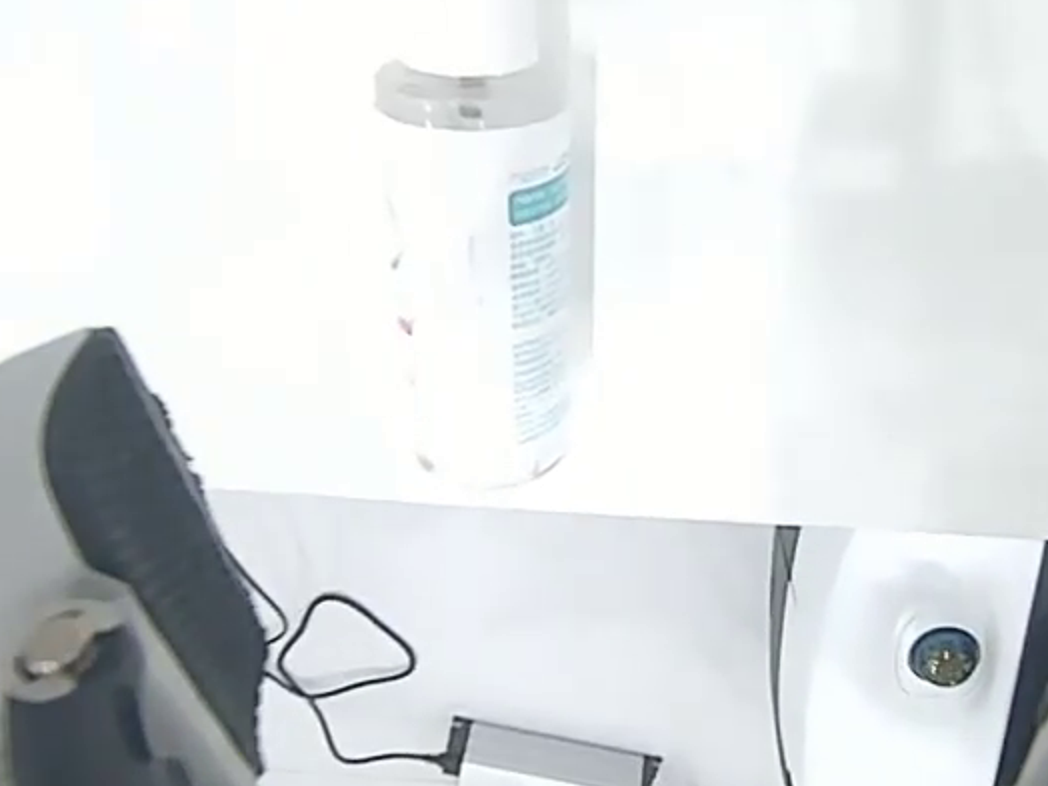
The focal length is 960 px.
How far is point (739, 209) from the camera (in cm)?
22.4
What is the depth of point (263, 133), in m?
0.22
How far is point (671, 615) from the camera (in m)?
1.14
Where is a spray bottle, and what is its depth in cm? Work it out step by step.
Position in the image: (485, 157)
Endpoints: (380, 149), (569, 132)
Apparent size = sqrt((569 - 380)**2 + (149 - 132)**2) = 190 px
Actual size ~ 3.7 cm
Depth = focal length * actual size / apparent size = 960 * 3.7 / 190 = 18.7 cm
